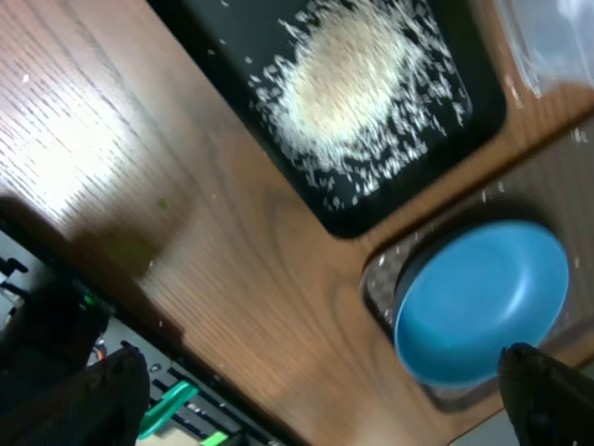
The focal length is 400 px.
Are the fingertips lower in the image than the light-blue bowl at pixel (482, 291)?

yes

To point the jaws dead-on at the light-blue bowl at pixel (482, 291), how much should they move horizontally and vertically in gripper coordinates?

0.187 metres right, 0.204 metres down

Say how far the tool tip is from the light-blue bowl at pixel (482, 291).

roughly 0.420 metres

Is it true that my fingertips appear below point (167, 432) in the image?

no

